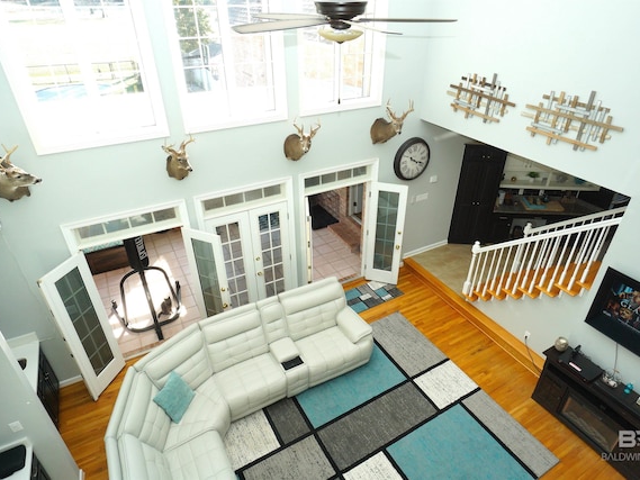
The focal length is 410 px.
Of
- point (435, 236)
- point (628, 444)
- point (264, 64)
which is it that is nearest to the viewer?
point (628, 444)

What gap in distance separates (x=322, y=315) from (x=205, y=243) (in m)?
1.81

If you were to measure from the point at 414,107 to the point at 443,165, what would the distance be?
1.34 metres

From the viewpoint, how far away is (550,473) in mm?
4287

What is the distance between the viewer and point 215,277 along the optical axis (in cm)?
559

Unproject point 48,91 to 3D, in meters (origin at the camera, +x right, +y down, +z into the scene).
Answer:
(-2.78, -1.52, 4.32)

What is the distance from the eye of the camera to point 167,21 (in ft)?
14.2

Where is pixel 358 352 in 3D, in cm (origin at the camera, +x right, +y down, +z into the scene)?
(50, 145, 529)

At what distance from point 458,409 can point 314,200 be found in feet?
21.1

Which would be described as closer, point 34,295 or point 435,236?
point 34,295

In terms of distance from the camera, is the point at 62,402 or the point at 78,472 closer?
the point at 78,472

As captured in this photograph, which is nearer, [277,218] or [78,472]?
[78,472]

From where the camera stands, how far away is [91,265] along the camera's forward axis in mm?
7642

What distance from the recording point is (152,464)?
12.3 ft

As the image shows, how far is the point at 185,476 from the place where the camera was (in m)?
3.92

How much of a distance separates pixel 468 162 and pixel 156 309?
5.88m

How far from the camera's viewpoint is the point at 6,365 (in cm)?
345

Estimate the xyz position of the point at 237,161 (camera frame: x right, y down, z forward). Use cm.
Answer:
(-105, -101, 534)

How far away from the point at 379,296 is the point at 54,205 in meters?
4.74

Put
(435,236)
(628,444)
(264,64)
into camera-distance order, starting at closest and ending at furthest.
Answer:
(628,444), (264,64), (435,236)

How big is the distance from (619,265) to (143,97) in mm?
5416

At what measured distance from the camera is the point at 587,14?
154 inches

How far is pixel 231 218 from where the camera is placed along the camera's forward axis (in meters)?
5.69
